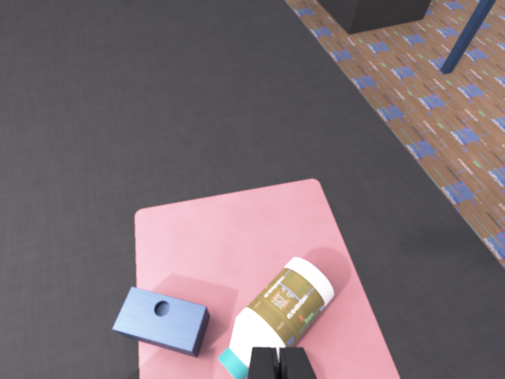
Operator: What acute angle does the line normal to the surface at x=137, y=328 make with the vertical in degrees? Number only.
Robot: 0
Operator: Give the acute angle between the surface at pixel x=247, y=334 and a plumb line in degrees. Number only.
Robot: 54
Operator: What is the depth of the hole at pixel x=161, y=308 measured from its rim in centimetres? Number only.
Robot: 1.1
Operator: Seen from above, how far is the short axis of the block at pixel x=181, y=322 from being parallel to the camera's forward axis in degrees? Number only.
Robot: 14
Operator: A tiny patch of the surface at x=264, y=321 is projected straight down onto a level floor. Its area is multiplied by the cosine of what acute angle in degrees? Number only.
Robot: 6
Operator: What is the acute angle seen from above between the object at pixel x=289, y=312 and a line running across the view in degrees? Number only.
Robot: 46
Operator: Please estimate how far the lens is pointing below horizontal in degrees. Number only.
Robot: 56
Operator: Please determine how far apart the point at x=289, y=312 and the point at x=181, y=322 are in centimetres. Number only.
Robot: 10.2
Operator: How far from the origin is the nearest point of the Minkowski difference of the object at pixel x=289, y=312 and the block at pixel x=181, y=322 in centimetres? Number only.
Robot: 2.2
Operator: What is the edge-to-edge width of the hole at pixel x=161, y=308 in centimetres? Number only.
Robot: 1.5
